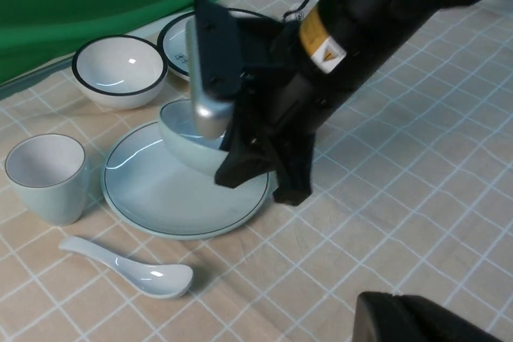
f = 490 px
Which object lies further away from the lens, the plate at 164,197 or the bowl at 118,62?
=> bowl
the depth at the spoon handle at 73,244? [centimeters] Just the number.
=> 46.3
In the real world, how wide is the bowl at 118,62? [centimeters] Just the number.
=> 10.9
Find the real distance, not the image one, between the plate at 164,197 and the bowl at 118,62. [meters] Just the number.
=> 0.212
